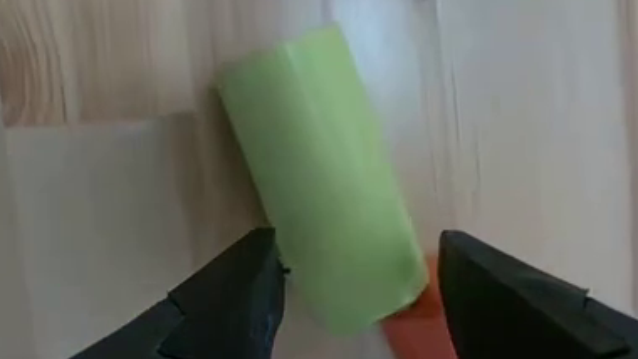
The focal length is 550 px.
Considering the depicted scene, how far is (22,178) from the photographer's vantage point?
12.3 cm

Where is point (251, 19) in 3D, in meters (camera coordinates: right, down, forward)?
(-0.016, -0.038, 0.127)

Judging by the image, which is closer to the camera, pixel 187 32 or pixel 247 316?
pixel 247 316

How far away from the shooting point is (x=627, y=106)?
14.4 centimetres

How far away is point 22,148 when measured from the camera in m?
0.123

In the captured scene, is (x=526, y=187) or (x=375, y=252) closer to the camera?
(x=375, y=252)

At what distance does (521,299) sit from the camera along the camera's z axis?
7.4 centimetres

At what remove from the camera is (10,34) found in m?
0.120

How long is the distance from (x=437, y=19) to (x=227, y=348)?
3.81 inches

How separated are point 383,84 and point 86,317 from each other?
0.090m

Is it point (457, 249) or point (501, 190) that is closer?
point (457, 249)

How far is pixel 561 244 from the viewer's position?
14.5 cm

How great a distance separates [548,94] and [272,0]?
0.244 ft

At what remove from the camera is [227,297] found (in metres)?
0.076

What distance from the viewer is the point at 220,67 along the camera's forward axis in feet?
0.418

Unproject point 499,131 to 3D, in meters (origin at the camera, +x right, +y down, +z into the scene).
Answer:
(0.046, -0.012, 0.140)

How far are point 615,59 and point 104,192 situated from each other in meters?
0.133
